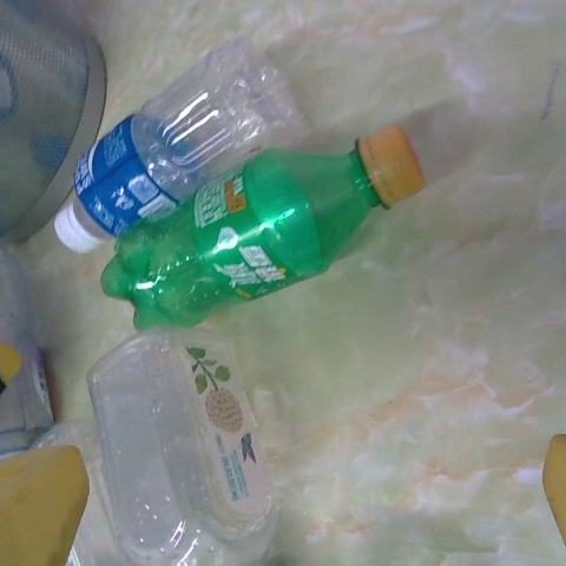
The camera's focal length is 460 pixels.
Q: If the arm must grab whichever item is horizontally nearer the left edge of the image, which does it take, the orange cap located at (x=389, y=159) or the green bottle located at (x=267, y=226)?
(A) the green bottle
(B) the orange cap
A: (A)
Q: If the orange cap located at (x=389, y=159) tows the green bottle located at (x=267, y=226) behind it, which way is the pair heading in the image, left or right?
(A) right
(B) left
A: (A)
